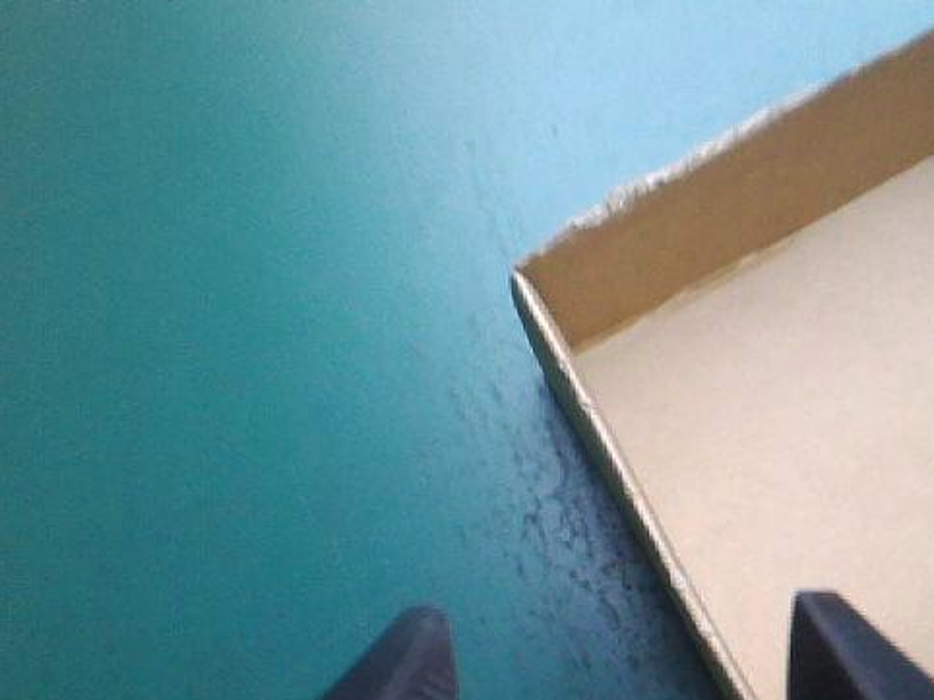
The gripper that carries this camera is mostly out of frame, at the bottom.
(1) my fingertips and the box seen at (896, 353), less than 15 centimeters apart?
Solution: No
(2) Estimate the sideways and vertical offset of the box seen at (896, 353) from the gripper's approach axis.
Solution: 11.5 centimeters right, 4.0 centimeters down
